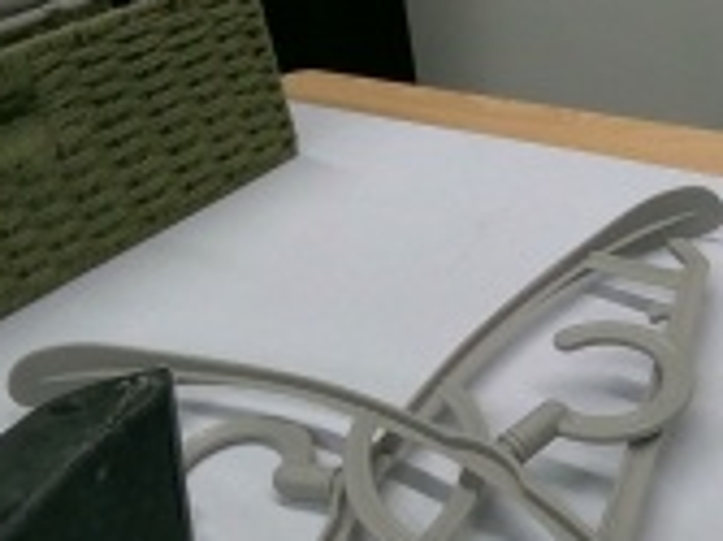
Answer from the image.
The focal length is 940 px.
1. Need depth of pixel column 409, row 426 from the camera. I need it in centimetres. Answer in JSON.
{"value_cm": 33.5}
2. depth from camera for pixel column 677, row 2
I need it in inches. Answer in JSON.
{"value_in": 58.9}
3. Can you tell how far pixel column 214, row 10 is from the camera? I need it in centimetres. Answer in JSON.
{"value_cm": 55.8}
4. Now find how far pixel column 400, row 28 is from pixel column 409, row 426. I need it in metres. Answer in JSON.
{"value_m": 1.426}
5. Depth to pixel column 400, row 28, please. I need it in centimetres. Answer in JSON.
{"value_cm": 168.0}
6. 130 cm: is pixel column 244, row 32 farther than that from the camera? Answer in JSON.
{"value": false}
